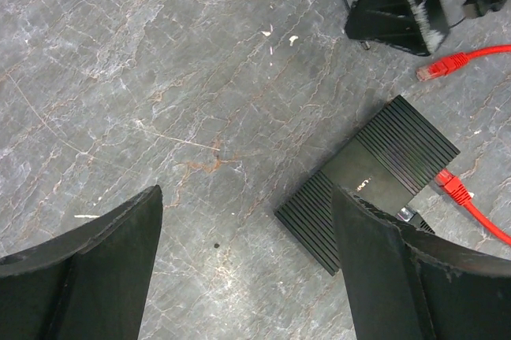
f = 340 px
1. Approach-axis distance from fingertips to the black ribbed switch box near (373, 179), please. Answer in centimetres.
7.2 cm forward.
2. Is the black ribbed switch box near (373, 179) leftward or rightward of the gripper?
Right, that's it.
